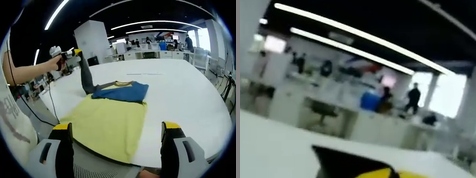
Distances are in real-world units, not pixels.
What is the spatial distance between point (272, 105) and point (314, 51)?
16.504 feet

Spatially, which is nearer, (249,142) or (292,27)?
(249,142)

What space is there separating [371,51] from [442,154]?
502.7 centimetres

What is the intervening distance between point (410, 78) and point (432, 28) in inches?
105.05

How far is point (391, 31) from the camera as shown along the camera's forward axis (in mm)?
4604

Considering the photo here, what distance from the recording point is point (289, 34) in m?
6.381

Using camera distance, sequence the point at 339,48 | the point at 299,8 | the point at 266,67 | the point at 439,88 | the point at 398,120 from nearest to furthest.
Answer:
the point at 266,67, the point at 398,120, the point at 299,8, the point at 439,88, the point at 339,48

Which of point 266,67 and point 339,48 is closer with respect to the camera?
point 266,67

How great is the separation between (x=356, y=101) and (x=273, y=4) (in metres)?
4.418

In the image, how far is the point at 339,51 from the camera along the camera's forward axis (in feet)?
22.652

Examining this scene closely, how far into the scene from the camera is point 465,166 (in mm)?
2844

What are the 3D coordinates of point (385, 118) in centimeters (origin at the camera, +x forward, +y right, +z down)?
(240.0, 37.4, 41.3)

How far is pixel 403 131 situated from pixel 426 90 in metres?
4.179

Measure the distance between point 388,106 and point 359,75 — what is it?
162.71 inches

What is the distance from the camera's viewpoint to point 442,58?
512.9 centimetres

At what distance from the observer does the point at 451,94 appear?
219.61 inches

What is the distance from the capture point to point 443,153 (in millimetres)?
2072

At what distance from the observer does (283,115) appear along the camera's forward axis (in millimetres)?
2093

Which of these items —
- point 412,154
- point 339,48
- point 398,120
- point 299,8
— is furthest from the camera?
point 339,48

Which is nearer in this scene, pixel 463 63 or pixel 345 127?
pixel 345 127

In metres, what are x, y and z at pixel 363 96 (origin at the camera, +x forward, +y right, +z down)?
(2.547, 0.083, 0.107)

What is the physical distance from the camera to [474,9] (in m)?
2.356

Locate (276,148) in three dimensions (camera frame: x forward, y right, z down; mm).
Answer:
(614, -337, 225)
